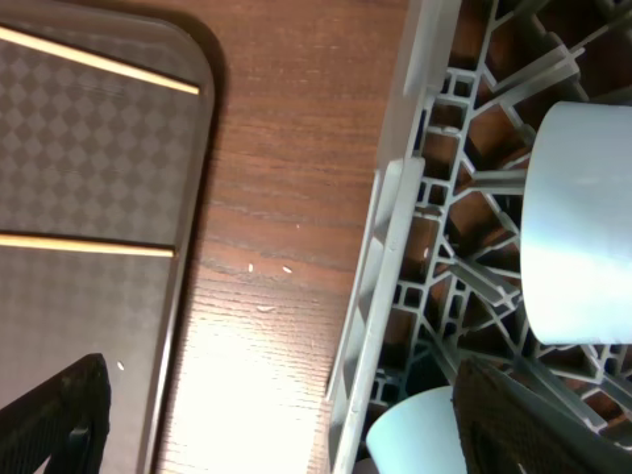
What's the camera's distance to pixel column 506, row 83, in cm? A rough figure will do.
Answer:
I'd estimate 24 centimetres.
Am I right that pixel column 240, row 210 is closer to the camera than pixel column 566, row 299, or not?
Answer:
No.
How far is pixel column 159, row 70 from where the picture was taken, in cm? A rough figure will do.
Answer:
It's about 29 centimetres away.
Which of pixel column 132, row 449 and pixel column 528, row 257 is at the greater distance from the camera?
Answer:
The farther one is pixel column 132, row 449.
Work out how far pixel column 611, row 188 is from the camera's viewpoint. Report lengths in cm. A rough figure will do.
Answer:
Estimated at 17 centimetres.
